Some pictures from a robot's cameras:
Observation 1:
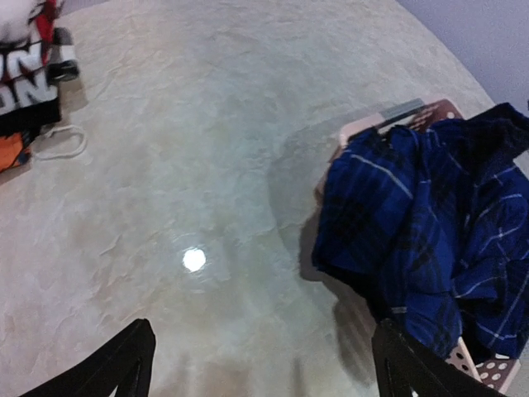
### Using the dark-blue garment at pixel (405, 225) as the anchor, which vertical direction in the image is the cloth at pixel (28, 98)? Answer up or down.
up

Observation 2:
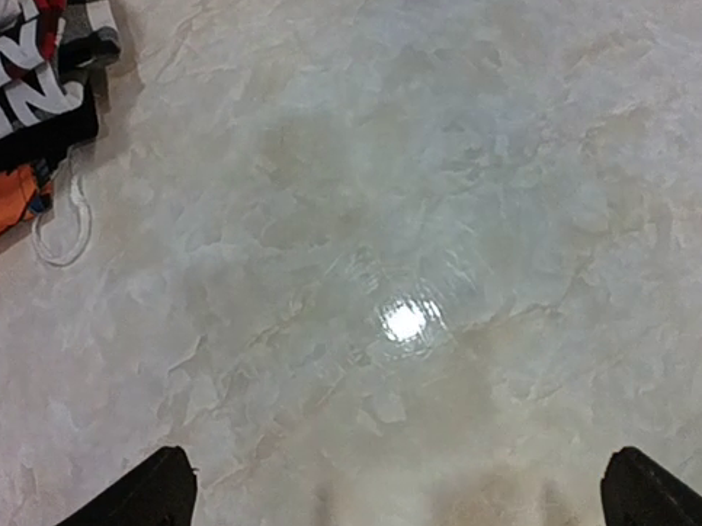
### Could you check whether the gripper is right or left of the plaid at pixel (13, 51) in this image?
right

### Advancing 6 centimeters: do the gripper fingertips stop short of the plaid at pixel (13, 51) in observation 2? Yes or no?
yes

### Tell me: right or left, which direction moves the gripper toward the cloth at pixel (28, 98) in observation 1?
left

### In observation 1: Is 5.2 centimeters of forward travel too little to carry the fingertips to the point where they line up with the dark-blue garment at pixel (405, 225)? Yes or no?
yes

